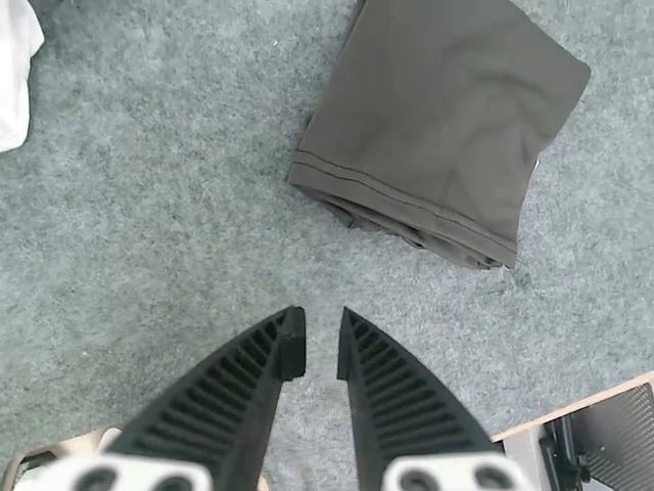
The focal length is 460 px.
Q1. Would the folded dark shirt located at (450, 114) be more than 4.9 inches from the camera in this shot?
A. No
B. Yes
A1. B

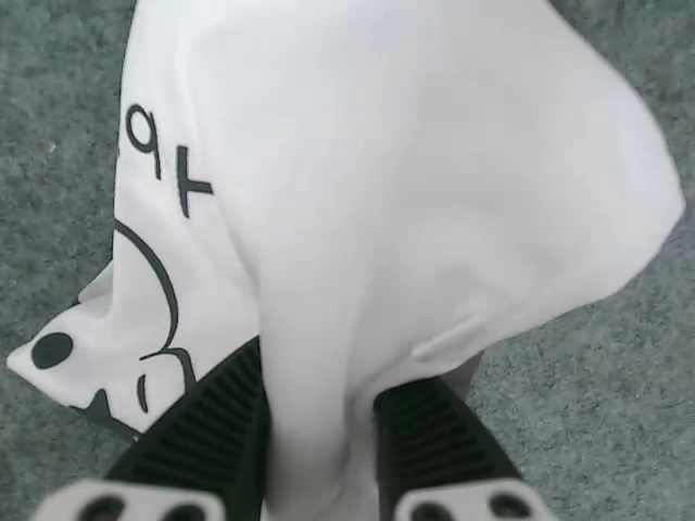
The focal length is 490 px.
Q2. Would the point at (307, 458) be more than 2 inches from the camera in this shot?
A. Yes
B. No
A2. A

